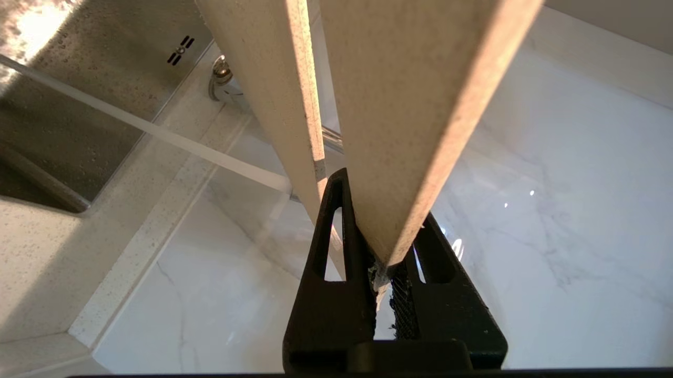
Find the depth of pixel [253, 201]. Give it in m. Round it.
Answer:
0.52m
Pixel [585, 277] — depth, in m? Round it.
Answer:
0.47m
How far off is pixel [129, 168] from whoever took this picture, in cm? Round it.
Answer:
43cm
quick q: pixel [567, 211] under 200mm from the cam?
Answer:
no
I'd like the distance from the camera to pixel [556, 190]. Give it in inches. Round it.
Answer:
20in
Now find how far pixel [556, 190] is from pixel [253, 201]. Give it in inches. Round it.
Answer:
18in
